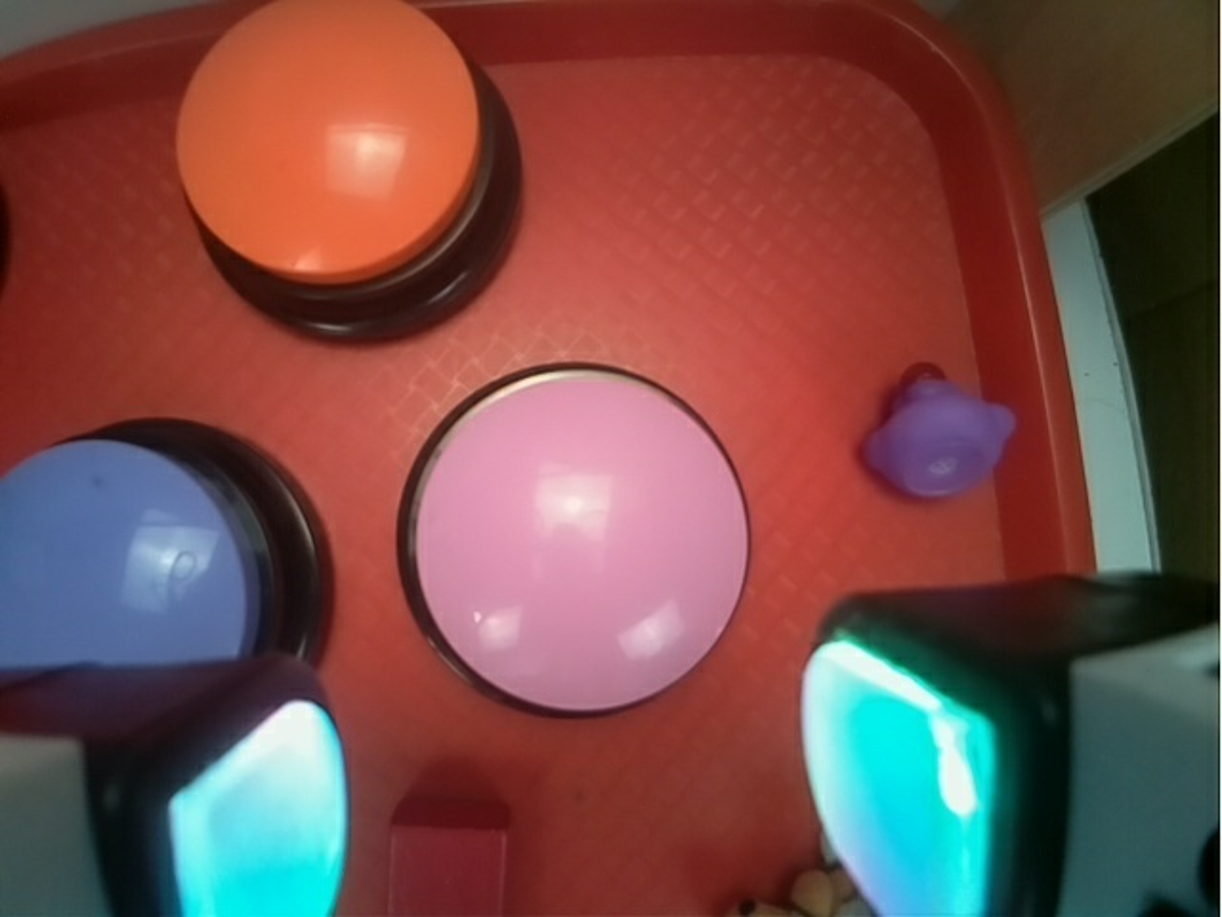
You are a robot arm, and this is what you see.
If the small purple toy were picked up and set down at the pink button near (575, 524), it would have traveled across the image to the left.
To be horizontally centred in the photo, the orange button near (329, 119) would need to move right.
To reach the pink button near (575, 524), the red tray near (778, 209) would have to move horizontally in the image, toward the left.
